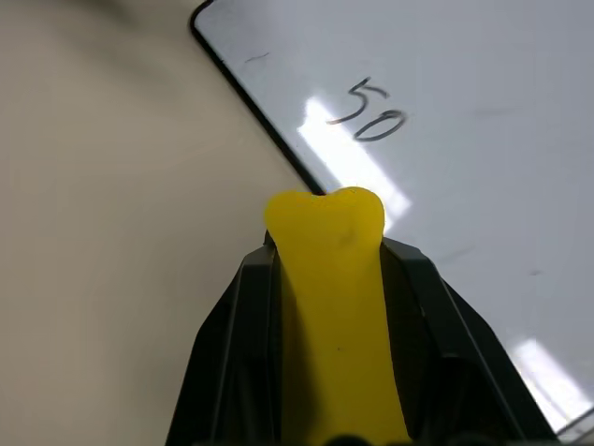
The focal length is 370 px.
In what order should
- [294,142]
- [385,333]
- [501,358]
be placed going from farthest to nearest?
[294,142] → [385,333] → [501,358]

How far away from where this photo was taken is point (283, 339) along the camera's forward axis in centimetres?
8.4

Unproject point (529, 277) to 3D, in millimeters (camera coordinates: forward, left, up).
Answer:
(145, -91, -21)

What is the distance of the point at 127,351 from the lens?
122mm

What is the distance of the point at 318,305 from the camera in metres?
0.087

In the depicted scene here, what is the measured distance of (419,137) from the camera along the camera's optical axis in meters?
0.173

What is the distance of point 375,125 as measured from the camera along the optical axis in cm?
18.0

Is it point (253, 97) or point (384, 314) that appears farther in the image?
point (253, 97)

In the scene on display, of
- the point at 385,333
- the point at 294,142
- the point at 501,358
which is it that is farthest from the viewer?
the point at 294,142

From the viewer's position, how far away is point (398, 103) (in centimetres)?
18.0

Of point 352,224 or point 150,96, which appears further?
point 150,96

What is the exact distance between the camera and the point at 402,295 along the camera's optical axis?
7.7 cm

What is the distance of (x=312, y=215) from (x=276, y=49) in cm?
14.5

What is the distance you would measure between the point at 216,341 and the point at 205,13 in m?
0.223

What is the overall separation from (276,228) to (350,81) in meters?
0.124

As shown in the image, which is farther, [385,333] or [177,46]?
[177,46]

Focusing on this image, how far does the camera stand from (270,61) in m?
0.203

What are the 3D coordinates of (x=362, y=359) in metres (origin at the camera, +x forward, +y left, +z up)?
(0.083, -0.015, -0.030)

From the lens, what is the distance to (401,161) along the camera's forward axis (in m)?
0.172

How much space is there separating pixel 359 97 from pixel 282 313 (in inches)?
5.29

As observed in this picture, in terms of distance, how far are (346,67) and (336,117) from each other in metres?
0.029

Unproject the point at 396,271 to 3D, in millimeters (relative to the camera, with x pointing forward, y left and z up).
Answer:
(82, -22, -11)

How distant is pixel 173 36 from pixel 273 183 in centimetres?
12.0
